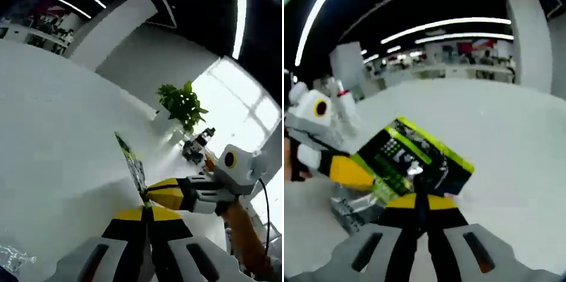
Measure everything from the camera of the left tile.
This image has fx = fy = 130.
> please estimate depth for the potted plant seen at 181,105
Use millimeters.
Roughly 749 millimeters from the viewpoint.
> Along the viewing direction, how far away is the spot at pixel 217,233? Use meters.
Somewhere near 0.264 meters.
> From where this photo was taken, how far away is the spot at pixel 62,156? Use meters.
Roughly 0.152 meters.
